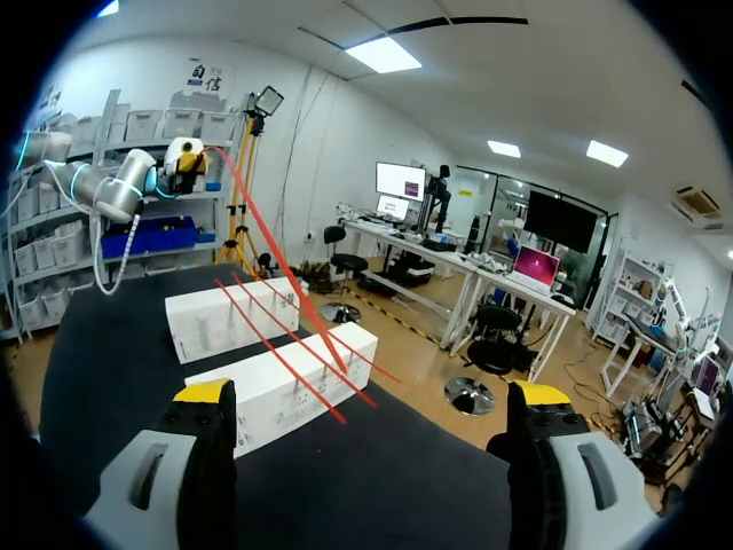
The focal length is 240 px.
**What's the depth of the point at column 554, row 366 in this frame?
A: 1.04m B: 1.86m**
B

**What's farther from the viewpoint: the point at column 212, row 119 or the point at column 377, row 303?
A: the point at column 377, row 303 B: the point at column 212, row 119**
A

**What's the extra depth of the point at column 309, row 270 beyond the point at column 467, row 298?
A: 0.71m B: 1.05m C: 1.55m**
B

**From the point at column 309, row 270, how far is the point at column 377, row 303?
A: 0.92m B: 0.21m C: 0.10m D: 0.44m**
A

